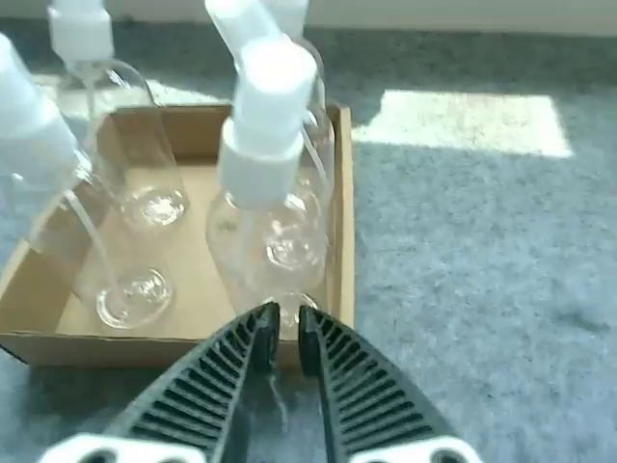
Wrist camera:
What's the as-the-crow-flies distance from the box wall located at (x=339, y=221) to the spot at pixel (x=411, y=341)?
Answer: 2.6 inches
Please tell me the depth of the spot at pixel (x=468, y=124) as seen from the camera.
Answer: 12.4 inches
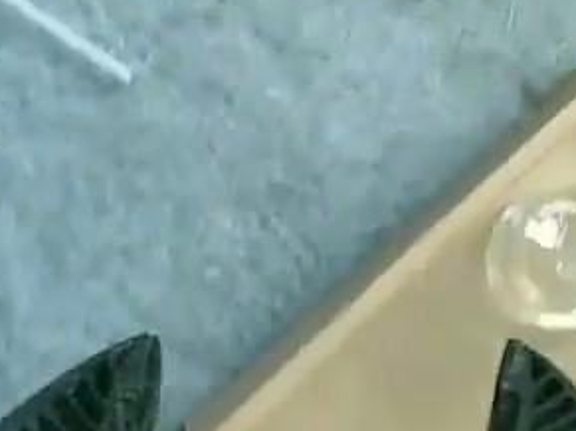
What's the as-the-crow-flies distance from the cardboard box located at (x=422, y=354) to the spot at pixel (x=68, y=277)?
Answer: 3.7 inches
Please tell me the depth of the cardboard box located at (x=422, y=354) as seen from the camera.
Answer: 9.3 inches
